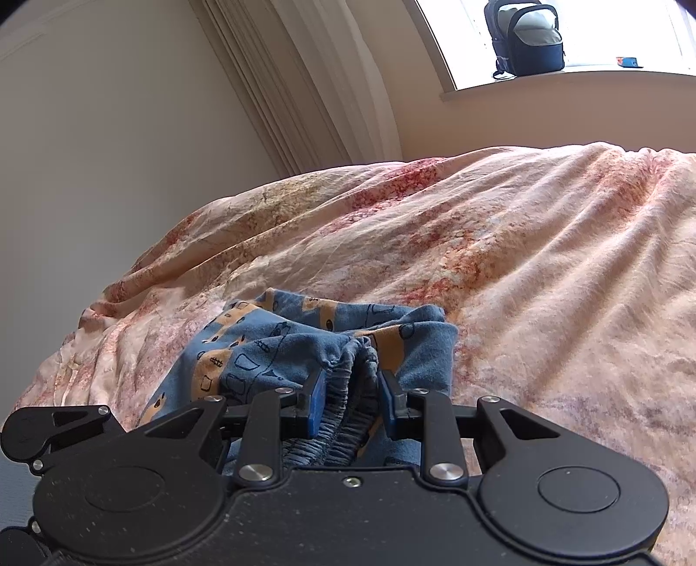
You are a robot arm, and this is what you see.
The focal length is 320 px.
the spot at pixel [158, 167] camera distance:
1612 millimetres
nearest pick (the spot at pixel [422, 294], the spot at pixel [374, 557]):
the spot at pixel [374, 557]
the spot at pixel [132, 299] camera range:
639 millimetres
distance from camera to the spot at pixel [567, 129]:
1031 millimetres
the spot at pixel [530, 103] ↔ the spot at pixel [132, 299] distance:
1609 millimetres
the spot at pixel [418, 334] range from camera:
177 millimetres
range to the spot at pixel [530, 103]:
1071 millimetres
